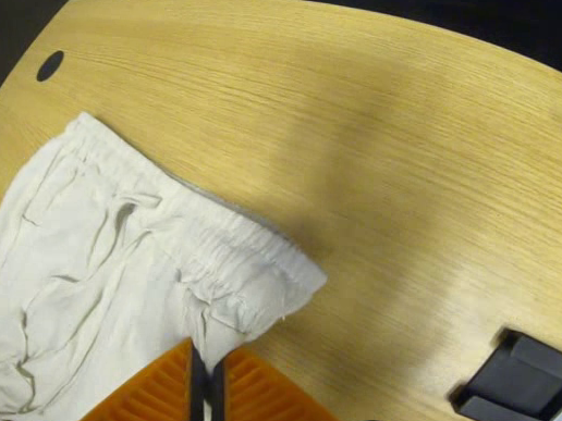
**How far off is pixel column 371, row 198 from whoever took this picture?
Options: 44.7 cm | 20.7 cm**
20.7 cm

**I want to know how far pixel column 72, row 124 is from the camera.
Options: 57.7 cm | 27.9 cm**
27.9 cm

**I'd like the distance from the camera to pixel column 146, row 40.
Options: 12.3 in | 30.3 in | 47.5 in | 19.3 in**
12.3 in

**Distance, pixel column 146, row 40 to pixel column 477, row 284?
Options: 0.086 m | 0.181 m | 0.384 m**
0.384 m

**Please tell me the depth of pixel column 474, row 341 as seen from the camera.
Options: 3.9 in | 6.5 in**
6.5 in

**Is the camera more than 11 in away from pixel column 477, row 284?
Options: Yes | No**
No

